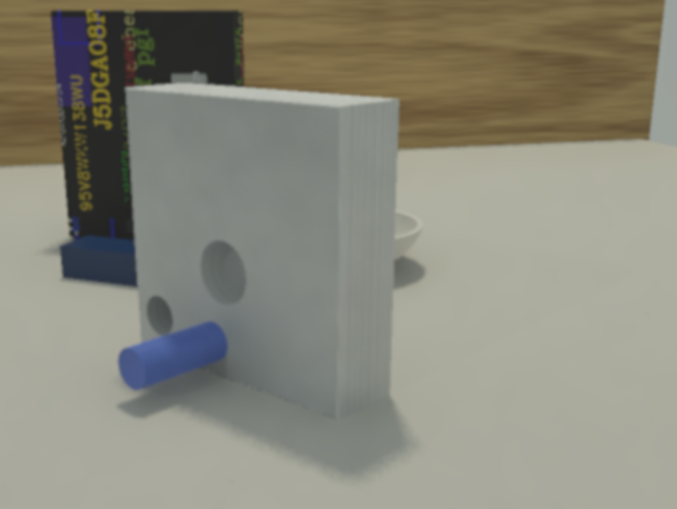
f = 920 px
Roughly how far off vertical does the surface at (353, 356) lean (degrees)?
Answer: 0
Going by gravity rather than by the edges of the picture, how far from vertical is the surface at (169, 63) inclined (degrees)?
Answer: 0
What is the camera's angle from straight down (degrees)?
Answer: 75
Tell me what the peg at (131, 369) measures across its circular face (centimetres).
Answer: 1.6
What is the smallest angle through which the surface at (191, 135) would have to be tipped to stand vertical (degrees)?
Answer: 0
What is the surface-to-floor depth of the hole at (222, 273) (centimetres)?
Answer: 1.1
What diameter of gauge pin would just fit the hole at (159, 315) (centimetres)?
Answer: 1.7
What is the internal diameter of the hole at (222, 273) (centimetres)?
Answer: 2.5
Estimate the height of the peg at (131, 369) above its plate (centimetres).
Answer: 4.0
